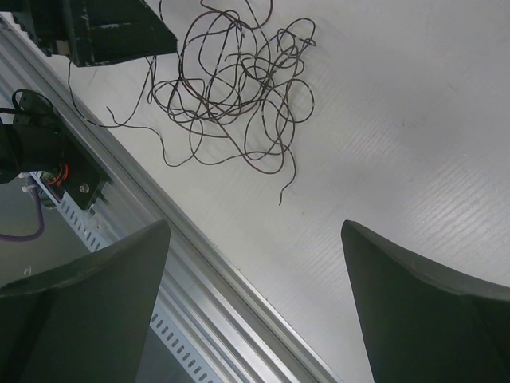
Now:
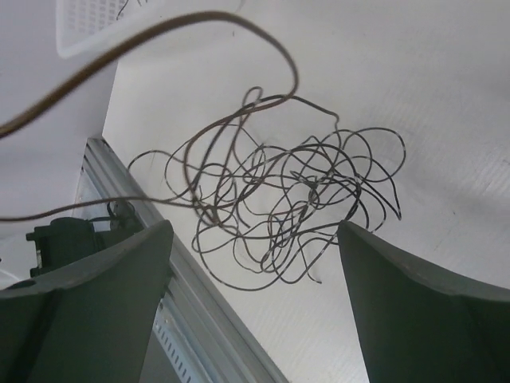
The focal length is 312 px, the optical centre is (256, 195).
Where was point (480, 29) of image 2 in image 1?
out of view
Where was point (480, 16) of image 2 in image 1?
out of view
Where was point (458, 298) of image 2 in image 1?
on the gripper
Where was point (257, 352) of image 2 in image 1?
[207, 248]
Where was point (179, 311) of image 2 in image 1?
[115, 216]
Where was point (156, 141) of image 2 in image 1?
hidden
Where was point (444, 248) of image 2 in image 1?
[391, 153]
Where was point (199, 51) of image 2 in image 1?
out of view
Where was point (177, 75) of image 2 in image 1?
out of view
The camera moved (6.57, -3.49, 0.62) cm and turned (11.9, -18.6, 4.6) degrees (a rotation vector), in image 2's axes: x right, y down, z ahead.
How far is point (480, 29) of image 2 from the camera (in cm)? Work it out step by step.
Same point in image 1: out of view, so can't triangulate
Depth: about 20.0 cm
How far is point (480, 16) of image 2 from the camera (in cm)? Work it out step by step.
Same point in image 1: out of view, so can't triangulate
Depth: about 20.0 cm
